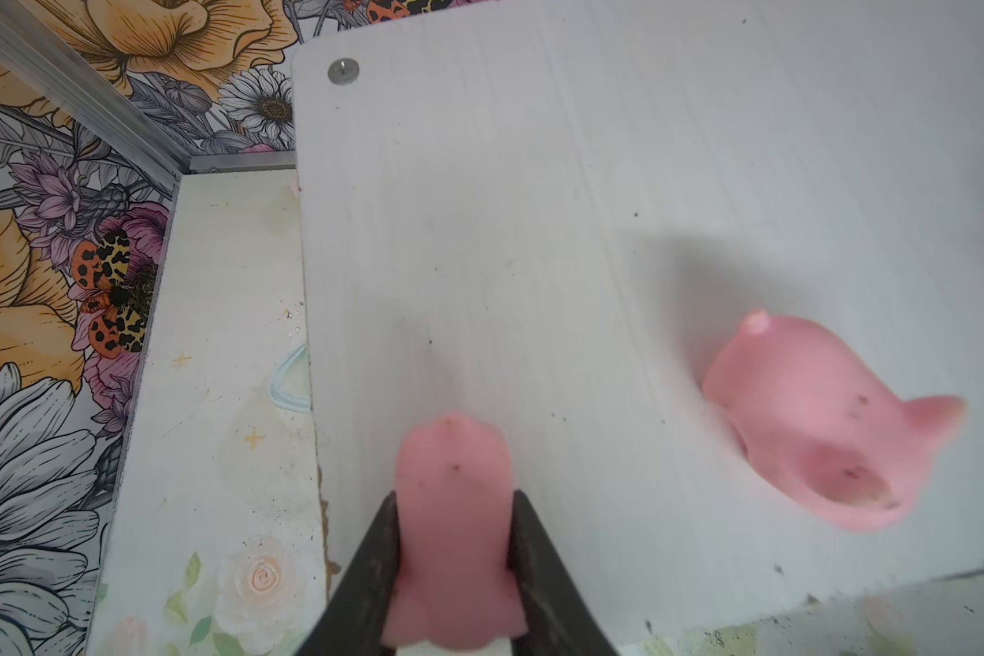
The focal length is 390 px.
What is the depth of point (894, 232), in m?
0.117
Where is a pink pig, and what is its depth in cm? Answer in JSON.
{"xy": [842, 445], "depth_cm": 8.1}
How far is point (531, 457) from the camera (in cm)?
10.6
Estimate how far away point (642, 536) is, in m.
0.099
